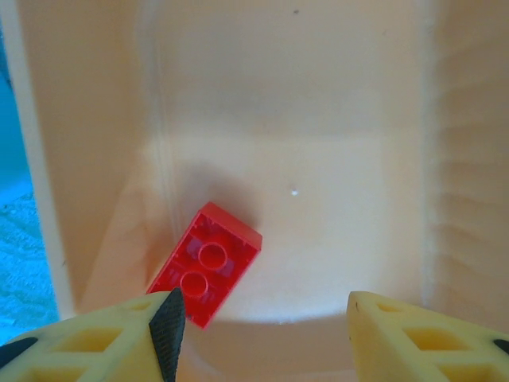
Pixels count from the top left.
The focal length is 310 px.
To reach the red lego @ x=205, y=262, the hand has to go left.
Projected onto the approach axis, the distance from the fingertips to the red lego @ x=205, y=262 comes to 0.039 m.
